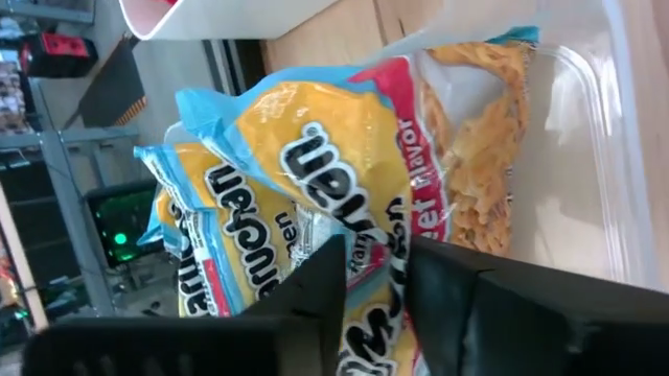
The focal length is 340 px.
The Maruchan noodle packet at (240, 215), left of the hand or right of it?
left
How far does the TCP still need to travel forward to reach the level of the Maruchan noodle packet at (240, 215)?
26 mm
